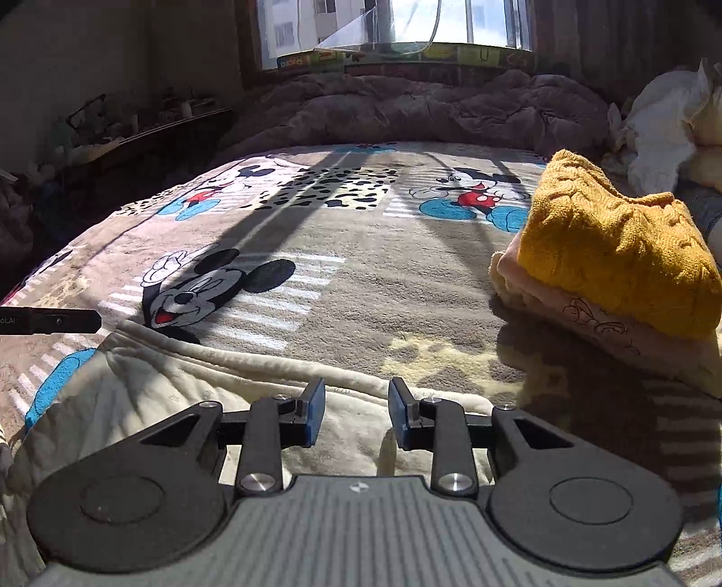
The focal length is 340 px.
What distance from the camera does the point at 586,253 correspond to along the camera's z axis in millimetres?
190

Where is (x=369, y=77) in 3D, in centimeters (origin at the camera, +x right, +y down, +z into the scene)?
(5.7, -96.6, 119.3)

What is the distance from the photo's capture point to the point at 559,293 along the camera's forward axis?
0.229 meters

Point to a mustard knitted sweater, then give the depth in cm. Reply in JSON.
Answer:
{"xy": [609, 244], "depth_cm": 17.9}

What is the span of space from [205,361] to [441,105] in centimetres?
117.9

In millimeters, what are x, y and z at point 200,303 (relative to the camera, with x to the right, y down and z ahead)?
(-163, -3, 326)

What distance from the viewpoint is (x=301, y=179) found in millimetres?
715

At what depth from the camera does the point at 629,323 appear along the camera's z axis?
0.634 feet

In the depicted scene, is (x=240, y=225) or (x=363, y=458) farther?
(x=240, y=225)

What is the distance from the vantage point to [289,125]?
1.154 meters

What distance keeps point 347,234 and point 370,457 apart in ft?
1.062

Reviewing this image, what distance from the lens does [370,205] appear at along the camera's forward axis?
0.529 metres

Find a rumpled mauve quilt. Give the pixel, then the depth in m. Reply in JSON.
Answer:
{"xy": [429, 109], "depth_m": 1.033}

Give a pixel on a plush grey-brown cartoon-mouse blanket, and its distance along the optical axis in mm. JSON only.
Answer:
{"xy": [361, 280], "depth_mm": 335}

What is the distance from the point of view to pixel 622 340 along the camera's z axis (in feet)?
0.663

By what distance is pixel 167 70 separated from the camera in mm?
1433

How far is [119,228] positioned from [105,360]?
55.1 centimetres

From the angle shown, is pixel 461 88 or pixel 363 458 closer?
pixel 363 458

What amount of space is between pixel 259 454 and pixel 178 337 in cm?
26.3

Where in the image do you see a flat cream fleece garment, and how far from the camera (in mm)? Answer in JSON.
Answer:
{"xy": [190, 389], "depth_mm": 212}

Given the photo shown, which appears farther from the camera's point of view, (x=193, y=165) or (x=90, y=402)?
(x=193, y=165)
